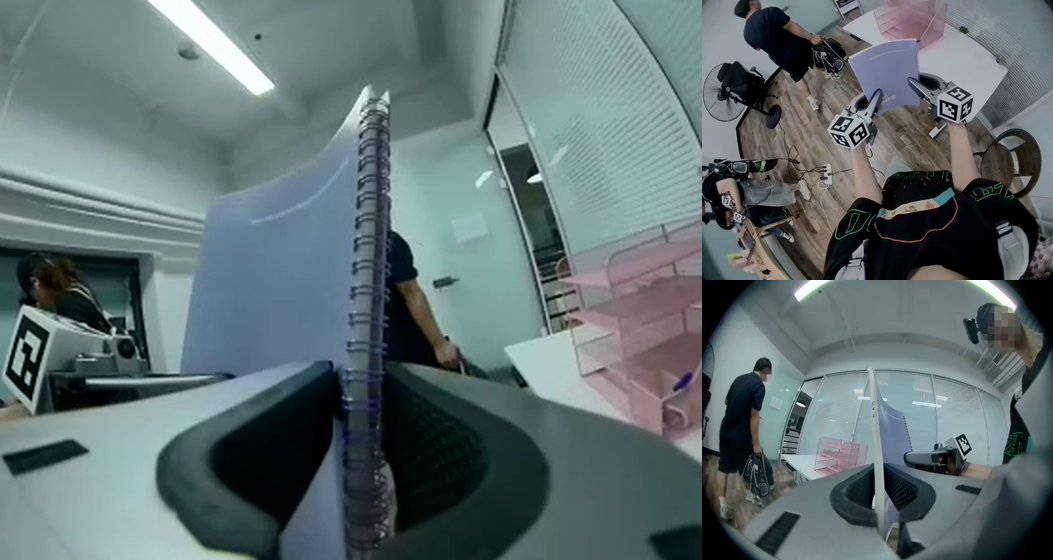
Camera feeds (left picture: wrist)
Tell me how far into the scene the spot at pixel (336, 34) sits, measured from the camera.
Around 196 centimetres.
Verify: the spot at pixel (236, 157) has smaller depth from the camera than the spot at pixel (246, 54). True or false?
False.
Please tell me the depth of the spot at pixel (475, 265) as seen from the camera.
Around 227 centimetres.
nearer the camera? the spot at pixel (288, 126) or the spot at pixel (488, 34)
The spot at pixel (488, 34).
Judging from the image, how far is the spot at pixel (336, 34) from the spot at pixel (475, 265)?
Around 237 centimetres.
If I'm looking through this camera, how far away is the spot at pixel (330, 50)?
Around 212 centimetres.
